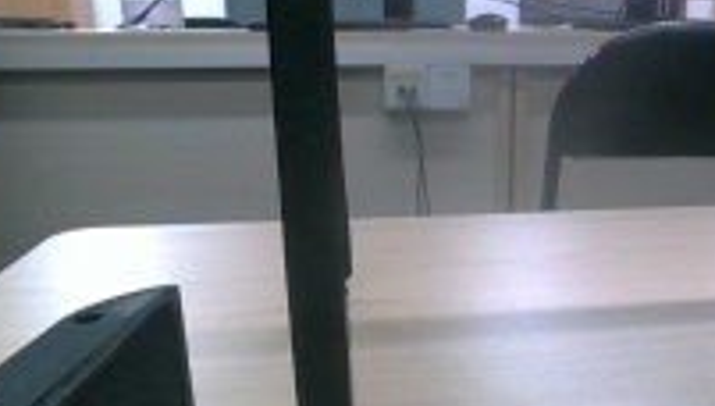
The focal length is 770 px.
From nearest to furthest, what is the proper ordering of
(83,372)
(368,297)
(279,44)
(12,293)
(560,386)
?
1. (83,372)
2. (279,44)
3. (560,386)
4. (368,297)
5. (12,293)

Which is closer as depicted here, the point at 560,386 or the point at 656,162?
the point at 560,386

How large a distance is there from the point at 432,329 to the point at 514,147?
4.168ft

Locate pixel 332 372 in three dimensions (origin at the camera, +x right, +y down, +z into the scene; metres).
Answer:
(-0.005, 0.040, 0.181)

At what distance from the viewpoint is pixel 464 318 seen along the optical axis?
35.5 cm

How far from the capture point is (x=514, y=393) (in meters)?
0.282

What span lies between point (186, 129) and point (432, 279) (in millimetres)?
1212

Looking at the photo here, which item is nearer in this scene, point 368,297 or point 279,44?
point 279,44

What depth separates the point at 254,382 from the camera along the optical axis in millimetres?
305

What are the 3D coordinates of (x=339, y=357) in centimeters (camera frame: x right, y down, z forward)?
(-0.4, 3.6, 18.2)

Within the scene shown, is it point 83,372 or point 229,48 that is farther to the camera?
point 229,48

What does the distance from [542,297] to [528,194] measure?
1.245 metres

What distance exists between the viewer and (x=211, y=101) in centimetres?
154.4

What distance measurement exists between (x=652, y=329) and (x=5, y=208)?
149.2 centimetres

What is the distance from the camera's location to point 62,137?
1558 mm

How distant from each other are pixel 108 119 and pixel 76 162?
10.5 cm

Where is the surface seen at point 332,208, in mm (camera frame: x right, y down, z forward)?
(-5, 1, 173)

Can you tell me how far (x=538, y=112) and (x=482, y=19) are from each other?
224 millimetres

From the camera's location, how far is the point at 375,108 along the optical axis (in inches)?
60.95

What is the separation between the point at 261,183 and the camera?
1580 mm

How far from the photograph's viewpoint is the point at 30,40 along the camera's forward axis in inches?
59.27

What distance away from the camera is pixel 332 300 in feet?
0.582

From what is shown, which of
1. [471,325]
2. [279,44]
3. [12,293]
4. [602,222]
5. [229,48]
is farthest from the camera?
[229,48]
